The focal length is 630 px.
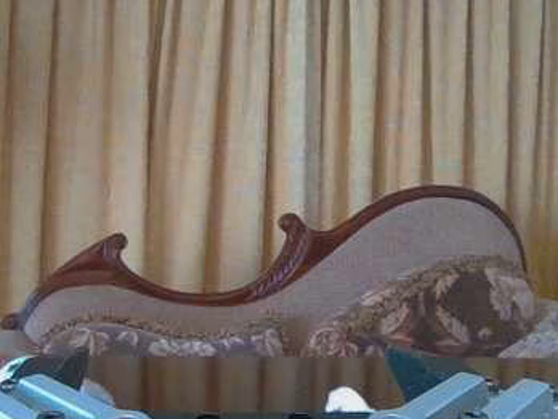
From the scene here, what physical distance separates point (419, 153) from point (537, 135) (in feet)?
1.800

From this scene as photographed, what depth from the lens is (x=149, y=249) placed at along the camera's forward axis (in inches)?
98.28

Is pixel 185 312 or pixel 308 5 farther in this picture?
pixel 308 5

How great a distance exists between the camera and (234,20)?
2.568 metres

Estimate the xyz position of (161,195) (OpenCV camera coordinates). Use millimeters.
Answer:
(-478, -58, 2520)

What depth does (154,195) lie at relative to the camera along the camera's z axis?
98.52 inches

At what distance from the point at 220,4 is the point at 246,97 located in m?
0.388

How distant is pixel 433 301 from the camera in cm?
187.3

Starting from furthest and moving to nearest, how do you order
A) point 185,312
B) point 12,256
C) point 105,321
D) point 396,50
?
point 396,50, point 12,256, point 185,312, point 105,321

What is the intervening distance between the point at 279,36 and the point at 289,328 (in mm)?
1257

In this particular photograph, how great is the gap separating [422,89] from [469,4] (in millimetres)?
415

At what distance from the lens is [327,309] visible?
198.9cm

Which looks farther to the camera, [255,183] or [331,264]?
[255,183]

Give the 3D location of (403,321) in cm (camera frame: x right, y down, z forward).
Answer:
(34.8, 32.0, 184.7)

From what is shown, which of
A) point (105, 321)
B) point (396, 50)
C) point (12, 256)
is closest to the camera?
point (105, 321)

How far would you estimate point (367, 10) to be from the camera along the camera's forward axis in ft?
8.752

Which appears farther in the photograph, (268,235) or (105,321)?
(268,235)

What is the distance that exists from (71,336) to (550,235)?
2.153 metres

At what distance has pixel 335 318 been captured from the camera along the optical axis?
187.4 cm

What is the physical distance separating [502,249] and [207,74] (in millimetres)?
1276

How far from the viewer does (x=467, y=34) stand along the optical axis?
2.790 m

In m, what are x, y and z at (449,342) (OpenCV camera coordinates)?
(0.476, 0.376, 1.842)

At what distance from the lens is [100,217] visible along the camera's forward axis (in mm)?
2475
